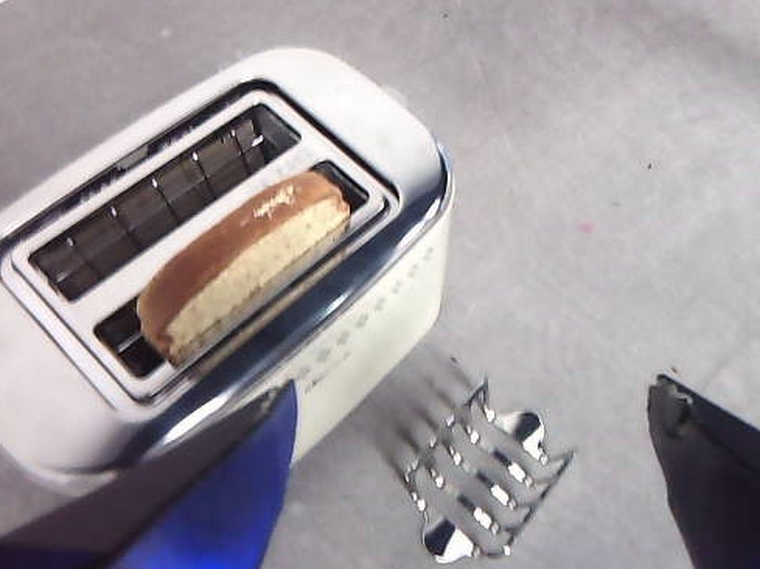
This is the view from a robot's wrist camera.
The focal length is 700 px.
To move the toaster off the picture by the shortest route, should it be slid right or left?
a: right
b: left
-> b
Suppose the toaster gets flicked horizontally so it crosses the whole picture before leaving. Does it go right or left?
a: left
b: right
-> b
